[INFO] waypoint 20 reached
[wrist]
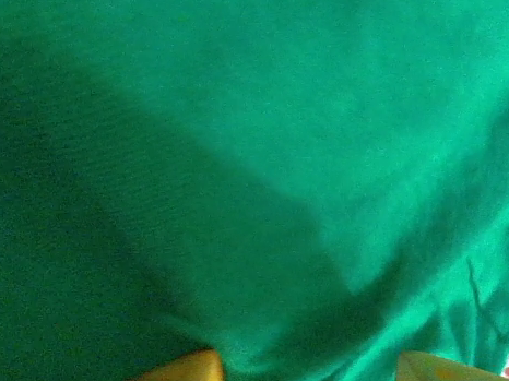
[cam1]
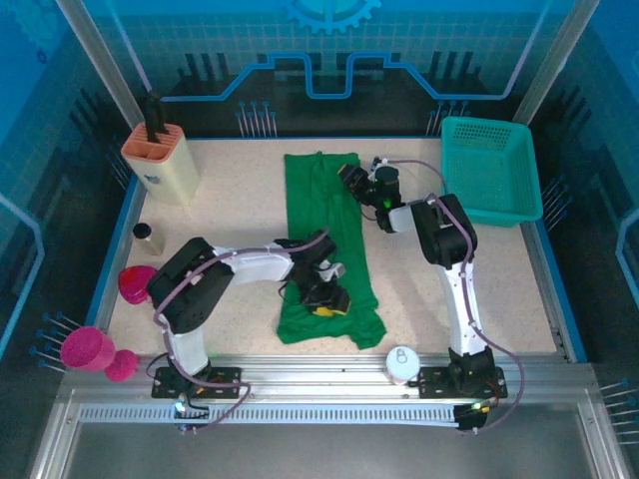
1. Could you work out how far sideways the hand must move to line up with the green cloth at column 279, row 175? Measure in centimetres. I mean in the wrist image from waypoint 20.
Left: 0.5 cm.
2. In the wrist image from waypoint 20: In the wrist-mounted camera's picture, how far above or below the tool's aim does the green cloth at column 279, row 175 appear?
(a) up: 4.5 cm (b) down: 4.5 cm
a
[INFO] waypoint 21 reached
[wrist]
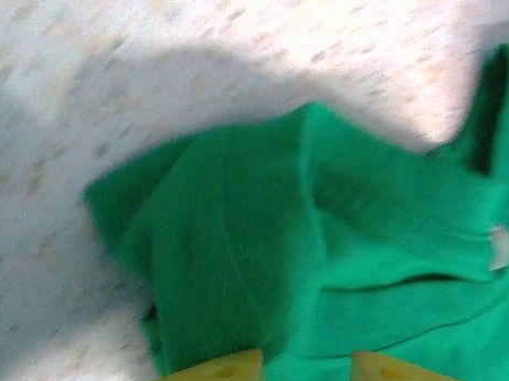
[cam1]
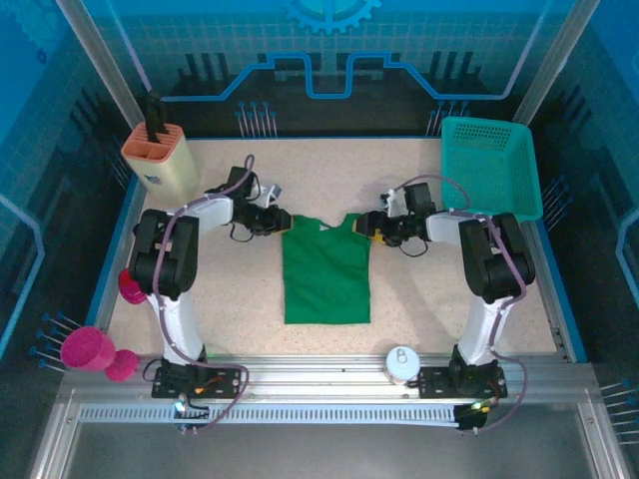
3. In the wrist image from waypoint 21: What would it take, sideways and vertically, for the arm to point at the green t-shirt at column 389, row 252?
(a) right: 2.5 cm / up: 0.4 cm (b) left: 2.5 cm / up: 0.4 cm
a
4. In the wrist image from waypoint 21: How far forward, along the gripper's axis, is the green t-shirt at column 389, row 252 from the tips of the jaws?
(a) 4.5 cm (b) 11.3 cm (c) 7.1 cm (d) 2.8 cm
a
